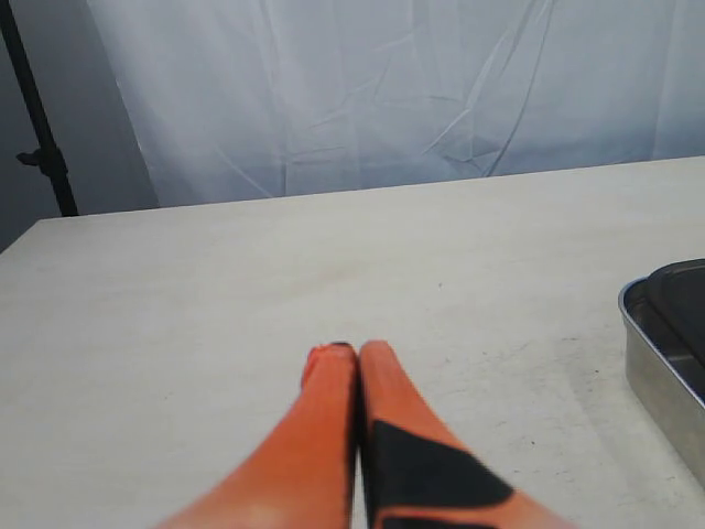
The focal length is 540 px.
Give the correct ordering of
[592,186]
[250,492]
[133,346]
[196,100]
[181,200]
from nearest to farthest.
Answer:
[250,492] → [133,346] → [592,186] → [196,100] → [181,200]

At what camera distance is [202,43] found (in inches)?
26.27

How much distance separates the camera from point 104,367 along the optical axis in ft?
1.41

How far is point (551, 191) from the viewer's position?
627 mm

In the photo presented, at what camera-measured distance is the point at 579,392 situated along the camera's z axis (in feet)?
1.17

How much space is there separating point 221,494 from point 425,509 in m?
0.02

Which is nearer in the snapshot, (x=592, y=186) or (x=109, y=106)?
(x=592, y=186)

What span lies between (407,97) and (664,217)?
0.32 metres

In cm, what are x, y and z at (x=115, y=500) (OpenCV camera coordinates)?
(-13.9, 15.4, 32.3)

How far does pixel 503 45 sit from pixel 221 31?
1.122 feet

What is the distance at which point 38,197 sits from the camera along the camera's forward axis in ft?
2.58

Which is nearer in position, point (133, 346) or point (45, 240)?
point (133, 346)

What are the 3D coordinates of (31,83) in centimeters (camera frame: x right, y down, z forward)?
(-39.4, -19.3, 67.6)

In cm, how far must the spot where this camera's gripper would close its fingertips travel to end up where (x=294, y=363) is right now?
30.1

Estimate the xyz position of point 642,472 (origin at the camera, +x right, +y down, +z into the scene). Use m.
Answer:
(0.162, 0.129, 0.304)

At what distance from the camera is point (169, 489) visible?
0.33 metres

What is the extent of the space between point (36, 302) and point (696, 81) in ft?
2.61

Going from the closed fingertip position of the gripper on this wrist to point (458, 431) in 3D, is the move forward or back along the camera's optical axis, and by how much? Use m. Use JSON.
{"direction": "forward", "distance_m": 0.220}

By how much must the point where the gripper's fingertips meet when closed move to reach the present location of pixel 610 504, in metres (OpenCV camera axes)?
(0.135, 0.107, 0.169)

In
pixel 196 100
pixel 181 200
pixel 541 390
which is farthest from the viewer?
pixel 181 200

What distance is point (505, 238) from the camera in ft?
1.78

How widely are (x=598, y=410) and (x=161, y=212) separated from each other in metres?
0.54

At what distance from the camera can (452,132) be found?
2.348 ft

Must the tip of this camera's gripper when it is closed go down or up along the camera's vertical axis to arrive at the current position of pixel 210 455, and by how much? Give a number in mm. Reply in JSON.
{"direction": "down", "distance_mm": 104}

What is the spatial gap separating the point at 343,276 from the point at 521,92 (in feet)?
1.19

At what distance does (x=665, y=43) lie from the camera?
2.176 feet
